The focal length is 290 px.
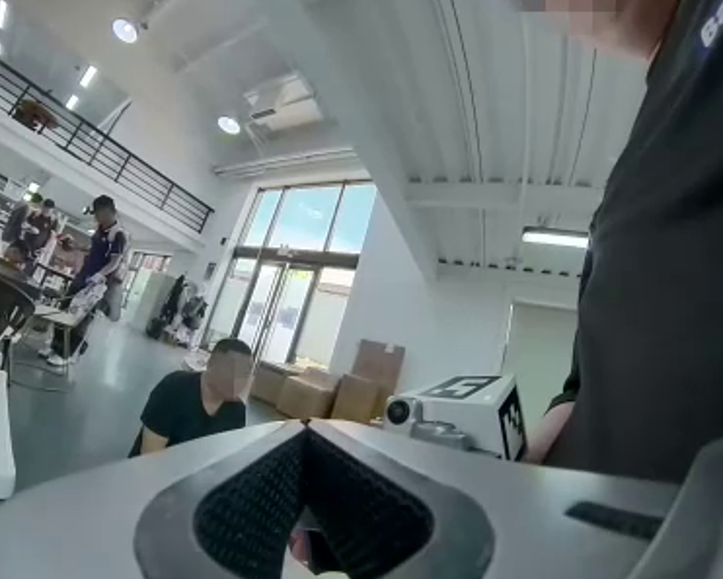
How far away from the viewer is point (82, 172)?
359.8cm

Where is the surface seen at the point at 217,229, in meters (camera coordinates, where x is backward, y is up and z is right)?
(-6.070, 1.378, -3.250)

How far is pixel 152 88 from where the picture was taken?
4.34 m

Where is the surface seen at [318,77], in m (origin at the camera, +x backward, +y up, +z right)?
(-1.448, 1.222, -0.201)

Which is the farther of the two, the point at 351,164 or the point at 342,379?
the point at 351,164

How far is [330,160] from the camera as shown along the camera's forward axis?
5.27 metres

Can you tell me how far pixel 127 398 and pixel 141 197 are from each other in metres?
4.54

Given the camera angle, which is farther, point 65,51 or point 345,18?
point 65,51

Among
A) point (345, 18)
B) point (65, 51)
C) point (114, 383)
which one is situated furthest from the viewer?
point (65, 51)

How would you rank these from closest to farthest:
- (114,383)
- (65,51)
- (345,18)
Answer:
(345,18) < (114,383) < (65,51)

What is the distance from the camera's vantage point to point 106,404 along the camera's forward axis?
1700 millimetres

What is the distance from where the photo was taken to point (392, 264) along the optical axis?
457.2cm

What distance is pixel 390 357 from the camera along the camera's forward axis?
4025 mm

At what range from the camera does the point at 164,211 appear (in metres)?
5.20

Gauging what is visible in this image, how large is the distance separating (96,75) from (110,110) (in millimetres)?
835

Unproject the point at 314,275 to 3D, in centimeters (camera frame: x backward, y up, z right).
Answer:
(-520.4, 24.1, -82.5)

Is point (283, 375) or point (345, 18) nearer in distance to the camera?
point (345, 18)

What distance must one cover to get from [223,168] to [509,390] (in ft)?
23.73

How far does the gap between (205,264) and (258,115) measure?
3325 mm

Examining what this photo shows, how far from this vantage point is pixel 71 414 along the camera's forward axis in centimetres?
129.0

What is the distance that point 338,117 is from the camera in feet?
5.76

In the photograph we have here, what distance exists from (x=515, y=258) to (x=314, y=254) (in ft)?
10.72

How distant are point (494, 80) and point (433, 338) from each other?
3.14m
